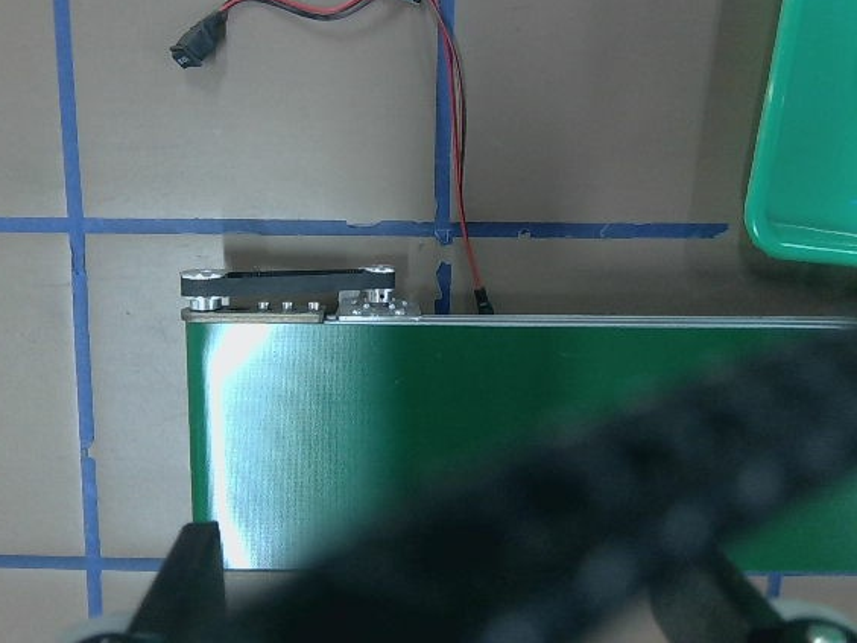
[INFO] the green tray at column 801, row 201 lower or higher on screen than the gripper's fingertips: Higher.
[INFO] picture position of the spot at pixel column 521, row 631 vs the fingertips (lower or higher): Lower.
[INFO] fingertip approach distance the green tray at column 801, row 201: 30 centimeters.
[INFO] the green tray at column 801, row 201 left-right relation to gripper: Right.
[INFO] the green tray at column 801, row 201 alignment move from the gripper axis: 26 centimeters to the right, then 8 centimeters up.
